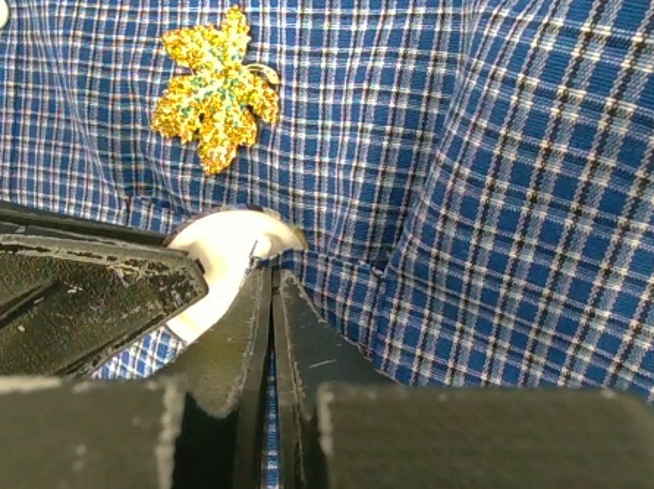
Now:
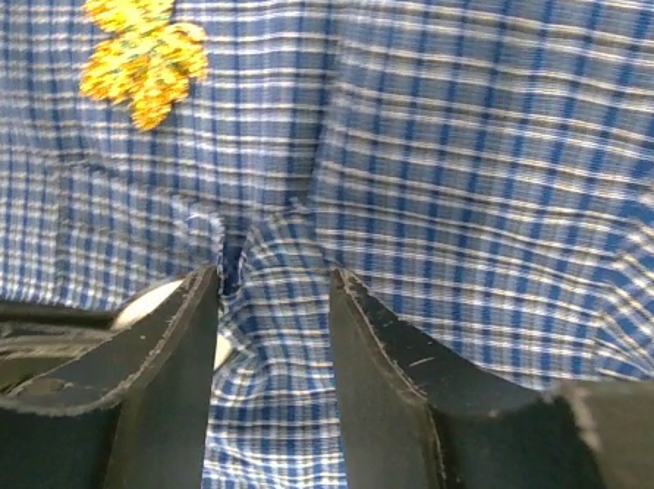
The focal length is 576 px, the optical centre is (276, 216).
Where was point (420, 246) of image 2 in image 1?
[502, 348]
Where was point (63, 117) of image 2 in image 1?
[133, 149]
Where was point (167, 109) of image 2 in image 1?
[236, 153]
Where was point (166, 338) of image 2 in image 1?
on the gripper
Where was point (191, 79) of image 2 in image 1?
[263, 125]
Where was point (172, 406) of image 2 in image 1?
on the gripper
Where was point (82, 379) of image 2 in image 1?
on the gripper
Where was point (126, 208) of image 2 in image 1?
hidden
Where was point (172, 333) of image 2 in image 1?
on the gripper
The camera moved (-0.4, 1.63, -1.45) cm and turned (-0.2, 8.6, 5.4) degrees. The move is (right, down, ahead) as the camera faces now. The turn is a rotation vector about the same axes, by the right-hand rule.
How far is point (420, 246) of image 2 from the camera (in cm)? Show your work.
In image 1: (502, 348)
Lens distortion: small
With the camera's turn undone = (502, 348) rotated by (0.2, -8.6, -5.4) degrees = (418, 323)
Disparity in y = 323 - 246 = 77 px
Pixels from centre = 323 - 216 = 107 px
Depth = (focal length * move down - pixels from centre * move ahead) / disparity = (576 * 1.63 - 107 * (-1.45)) / 77 = (938.88 - (-155.15)) / 77 = 1094.03 / 77 = 14.2 cm
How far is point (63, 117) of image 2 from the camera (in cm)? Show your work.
In image 1: (133, 149)
Lens distortion: small
With the camera's turn undone = (133, 149) rotated by (0.2, -8.6, -5.4) degrees = (31, 162)
Disparity in y = 162 - 117 = 45 px
Pixels from centre = 162 - 216 = -54 px
Depth = (focal length * move down - pixels from centre * move ahead) / disparity = (576 * 1.63 - (-54) * (-1.45)) / 45 = (938.88 - 78.3) / 45 = 860.58 / 45 = 19.1 cm
